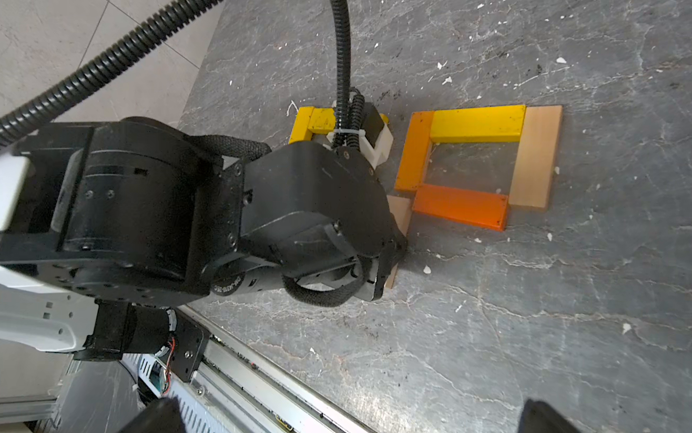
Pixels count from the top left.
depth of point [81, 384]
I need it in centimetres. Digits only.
68.3
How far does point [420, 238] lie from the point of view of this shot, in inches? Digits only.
14.4
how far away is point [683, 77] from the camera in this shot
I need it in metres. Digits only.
0.272
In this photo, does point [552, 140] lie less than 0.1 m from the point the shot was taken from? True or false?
False.
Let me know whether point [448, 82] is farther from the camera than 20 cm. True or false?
True.
